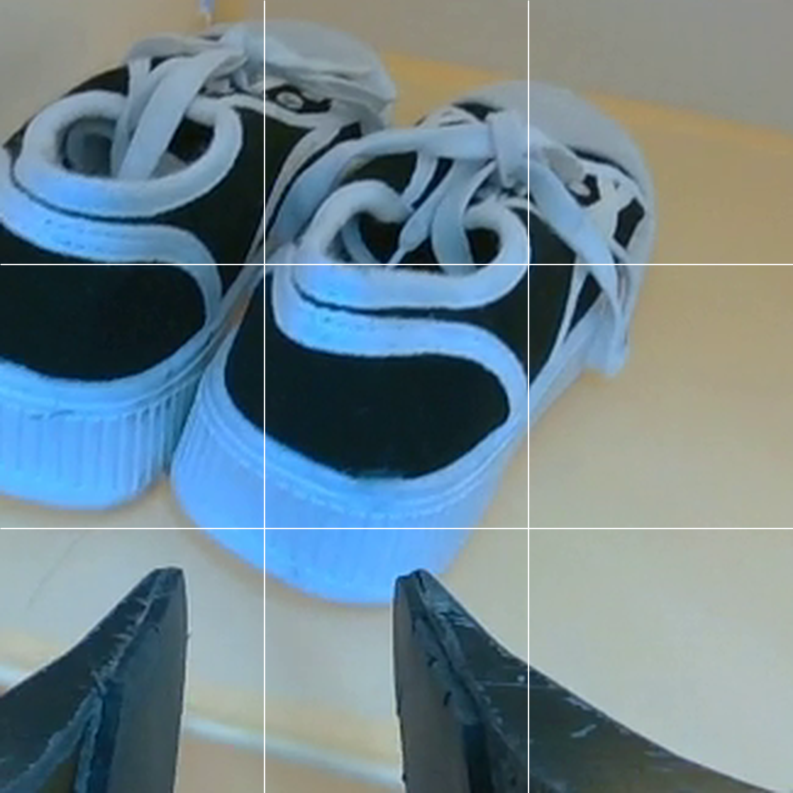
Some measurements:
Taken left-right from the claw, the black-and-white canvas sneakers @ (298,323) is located 0.001 m right.
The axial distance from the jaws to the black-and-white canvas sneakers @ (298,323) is 0.069 m.
